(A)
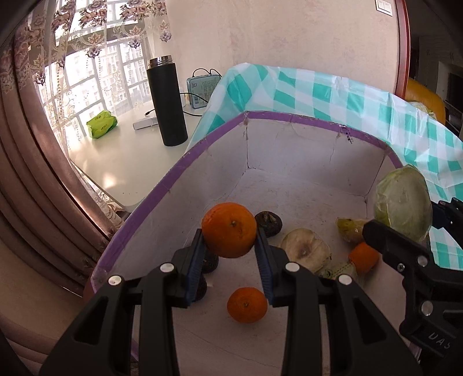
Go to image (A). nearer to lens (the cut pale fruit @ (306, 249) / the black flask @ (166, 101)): the cut pale fruit
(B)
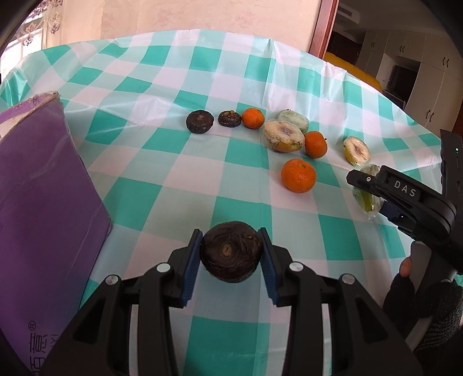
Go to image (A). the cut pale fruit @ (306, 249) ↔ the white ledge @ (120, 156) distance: 47 cm
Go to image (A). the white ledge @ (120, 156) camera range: 41 cm
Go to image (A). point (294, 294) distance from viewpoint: 6 cm
